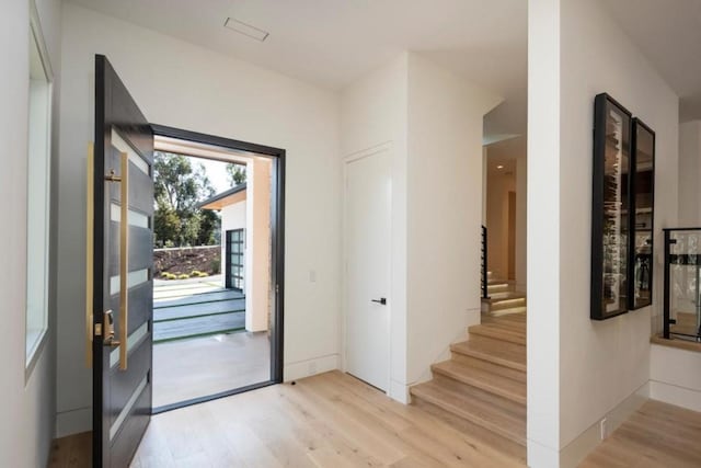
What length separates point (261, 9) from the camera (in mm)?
2637

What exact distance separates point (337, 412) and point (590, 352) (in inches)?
78.2

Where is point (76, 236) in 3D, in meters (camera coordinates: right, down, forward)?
(-2.01, 0.02, 2.55)

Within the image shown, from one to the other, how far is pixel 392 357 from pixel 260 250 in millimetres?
3422

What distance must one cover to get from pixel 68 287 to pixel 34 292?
37cm

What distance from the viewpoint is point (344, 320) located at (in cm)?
394

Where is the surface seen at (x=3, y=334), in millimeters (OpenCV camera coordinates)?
(-1245, 362, 1253)

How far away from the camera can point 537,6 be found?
224cm

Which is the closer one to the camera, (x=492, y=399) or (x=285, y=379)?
(x=492, y=399)

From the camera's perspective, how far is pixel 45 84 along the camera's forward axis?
86.2 inches

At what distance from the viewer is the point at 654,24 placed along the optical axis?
8.90ft

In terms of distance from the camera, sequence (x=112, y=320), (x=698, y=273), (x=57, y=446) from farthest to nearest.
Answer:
(x=698, y=273)
(x=57, y=446)
(x=112, y=320)

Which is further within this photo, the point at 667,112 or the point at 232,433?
the point at 667,112

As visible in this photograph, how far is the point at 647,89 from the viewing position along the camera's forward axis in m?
3.25

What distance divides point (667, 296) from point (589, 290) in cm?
172

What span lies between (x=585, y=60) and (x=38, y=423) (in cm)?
398

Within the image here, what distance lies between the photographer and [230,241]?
1107 centimetres

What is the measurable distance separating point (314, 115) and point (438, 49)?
56.8 inches

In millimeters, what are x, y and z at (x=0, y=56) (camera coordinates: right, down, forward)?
(-1205, -611, 1201)

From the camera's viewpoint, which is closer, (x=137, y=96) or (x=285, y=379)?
(x=137, y=96)

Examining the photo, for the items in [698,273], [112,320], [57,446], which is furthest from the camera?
[698,273]

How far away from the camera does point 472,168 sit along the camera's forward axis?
376 centimetres

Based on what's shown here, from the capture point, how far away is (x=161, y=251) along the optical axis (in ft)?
42.4
